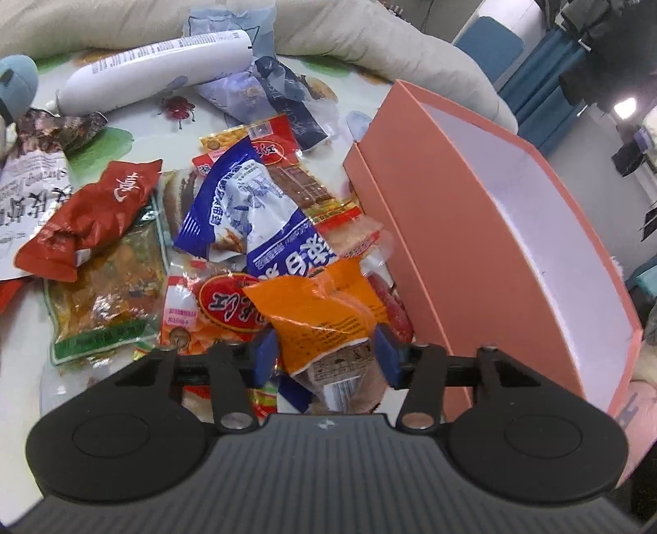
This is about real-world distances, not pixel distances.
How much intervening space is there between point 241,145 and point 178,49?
0.501 feet

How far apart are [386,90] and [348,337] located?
54.5 cm

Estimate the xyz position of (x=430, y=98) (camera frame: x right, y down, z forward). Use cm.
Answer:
(10.7, -16.8, 27.9)

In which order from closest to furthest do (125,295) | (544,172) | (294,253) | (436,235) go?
(125,295), (294,253), (436,235), (544,172)

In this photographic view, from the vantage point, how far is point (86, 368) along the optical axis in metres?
0.132

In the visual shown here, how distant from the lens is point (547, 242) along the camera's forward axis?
0.386m

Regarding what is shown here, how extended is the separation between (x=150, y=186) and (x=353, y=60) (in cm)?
48.8

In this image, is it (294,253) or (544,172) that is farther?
(544,172)

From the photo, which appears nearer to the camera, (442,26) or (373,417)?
(373,417)

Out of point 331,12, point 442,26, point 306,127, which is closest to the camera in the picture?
point 306,127

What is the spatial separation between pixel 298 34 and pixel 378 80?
0.198 meters

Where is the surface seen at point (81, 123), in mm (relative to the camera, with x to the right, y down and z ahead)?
(-218, -119, 185)

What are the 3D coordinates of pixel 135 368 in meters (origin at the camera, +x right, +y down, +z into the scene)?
(-0.059, 0.033, 0.076)

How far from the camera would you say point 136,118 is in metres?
0.246

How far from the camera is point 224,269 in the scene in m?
0.180

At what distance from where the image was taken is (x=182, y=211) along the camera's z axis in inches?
8.56

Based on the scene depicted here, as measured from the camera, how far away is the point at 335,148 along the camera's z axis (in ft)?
1.136

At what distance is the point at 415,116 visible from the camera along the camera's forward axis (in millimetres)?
235

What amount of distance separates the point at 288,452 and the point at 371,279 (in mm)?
218

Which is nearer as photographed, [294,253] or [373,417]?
[373,417]

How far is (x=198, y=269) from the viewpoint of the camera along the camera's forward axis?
171 mm

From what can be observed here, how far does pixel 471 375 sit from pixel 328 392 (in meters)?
0.083

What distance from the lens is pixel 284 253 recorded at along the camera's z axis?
0.645ft
